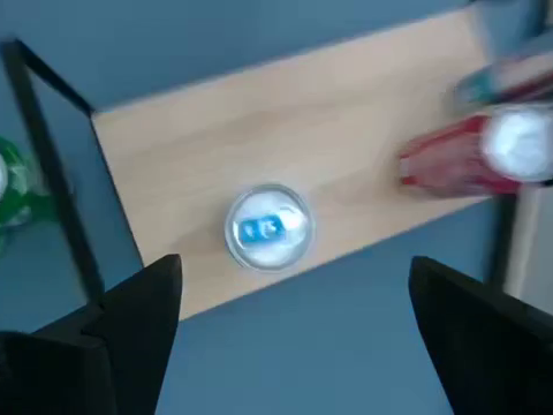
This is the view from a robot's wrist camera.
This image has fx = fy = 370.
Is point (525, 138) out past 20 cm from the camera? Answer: yep
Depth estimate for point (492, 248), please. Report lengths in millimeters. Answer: I'd say 442 mm.
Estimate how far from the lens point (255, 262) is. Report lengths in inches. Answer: Its depth is about 8.7 in.
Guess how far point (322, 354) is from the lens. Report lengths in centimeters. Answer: That's 38.5 cm.
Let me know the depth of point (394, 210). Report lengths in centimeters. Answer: Depth: 37.0 cm.
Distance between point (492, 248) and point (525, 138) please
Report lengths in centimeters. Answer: Best guess: 21.9 cm.
